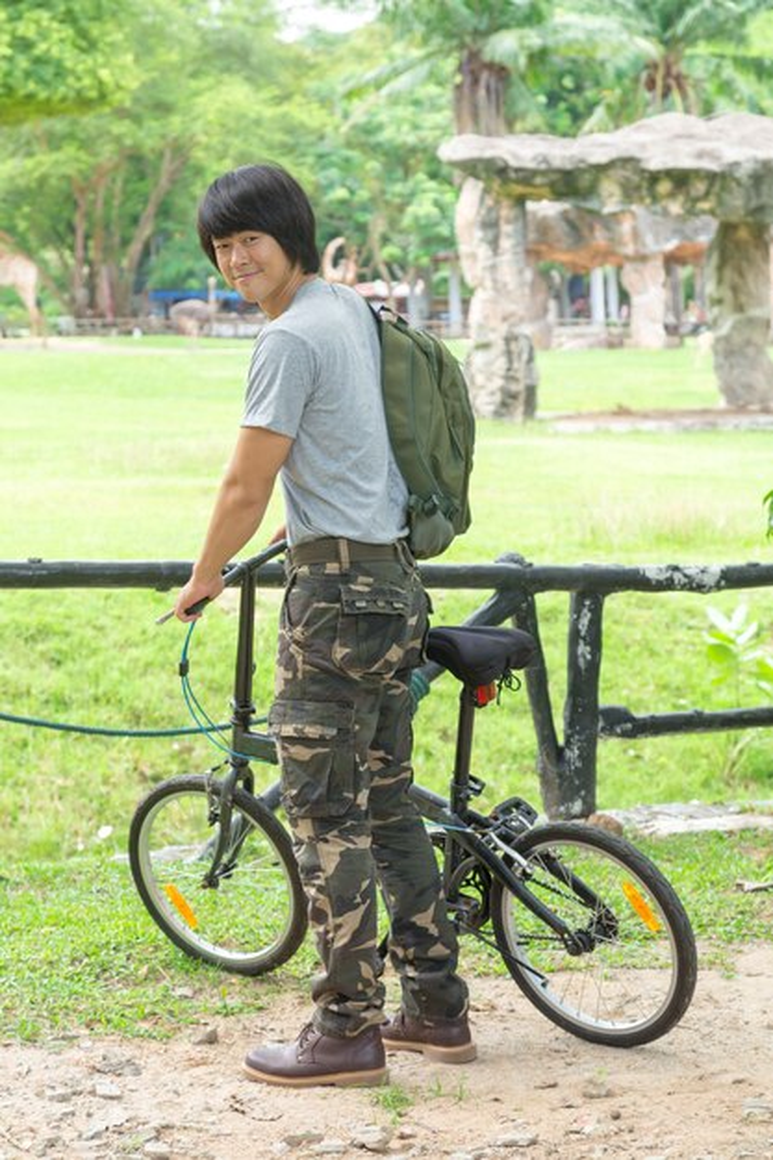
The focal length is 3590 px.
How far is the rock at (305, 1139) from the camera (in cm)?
727.8
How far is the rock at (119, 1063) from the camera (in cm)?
812.4
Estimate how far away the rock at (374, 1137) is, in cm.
724.9
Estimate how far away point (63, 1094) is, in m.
7.797
